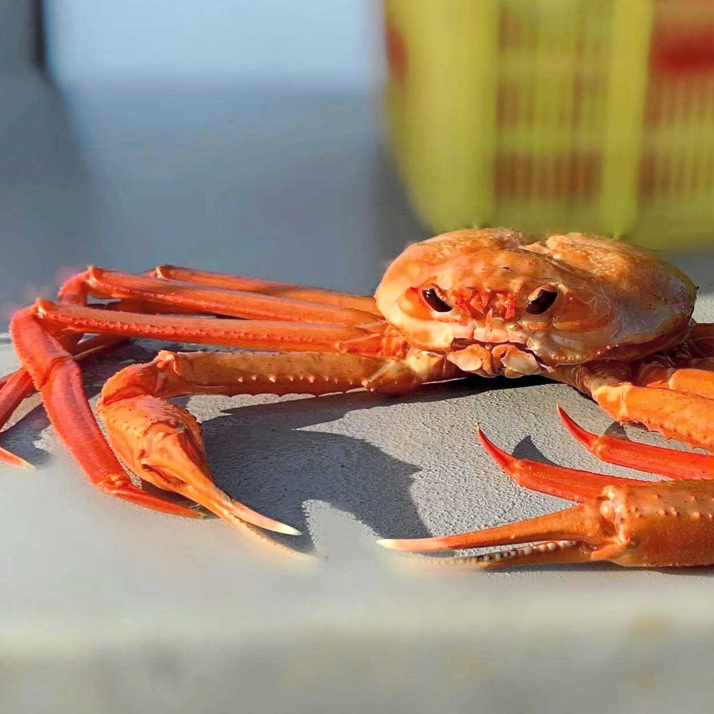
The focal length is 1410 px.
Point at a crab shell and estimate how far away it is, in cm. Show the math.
Position in the image: (509, 281)
Edges: (375, 295), (693, 304)
Span in pixels = sqrt((693 - 375)^2 + (304 - 295)^2) = 318 px
Actual span: about 11.4 cm
Depth = focal length * actual span / span in pixels = 1410 * 11.4 / 318 = 50.5 cm
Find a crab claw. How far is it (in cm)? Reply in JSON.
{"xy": [631, 529], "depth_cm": 42.6}
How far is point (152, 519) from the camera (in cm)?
45.8
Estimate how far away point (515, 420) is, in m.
0.538
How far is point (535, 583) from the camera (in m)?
0.433
